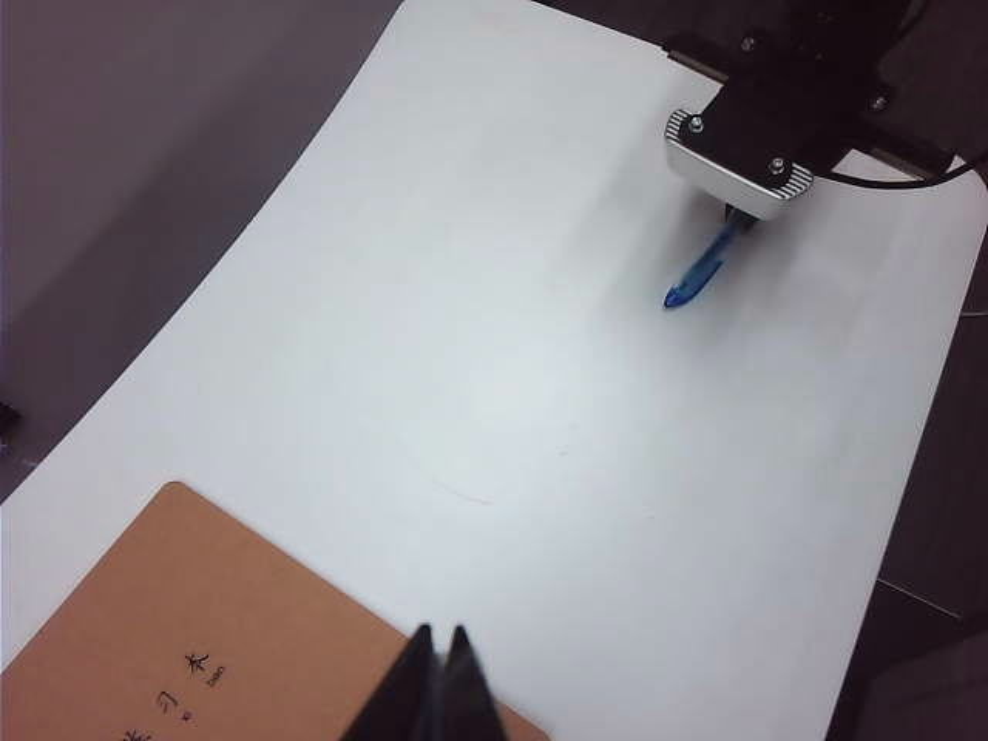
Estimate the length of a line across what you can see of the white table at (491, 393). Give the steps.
True size ≈ 44.0 cm
Opposite edges: (191, 299), (892, 520)
Apparent size = √((892 − 191)² + (520 − 299)²) = 735 px
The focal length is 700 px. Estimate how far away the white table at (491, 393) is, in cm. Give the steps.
Distance from the camera = focal length × true size / apparent size = 700 × 44.0 / 735 = 41.9 cm
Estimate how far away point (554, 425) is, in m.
0.413
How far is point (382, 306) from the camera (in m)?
0.453
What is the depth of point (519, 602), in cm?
37.0
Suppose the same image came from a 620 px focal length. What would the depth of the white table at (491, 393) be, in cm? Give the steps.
Distance from the camera = focal length × true size / apparent size = 620 × 44.0 / 735 = 37.1 cm
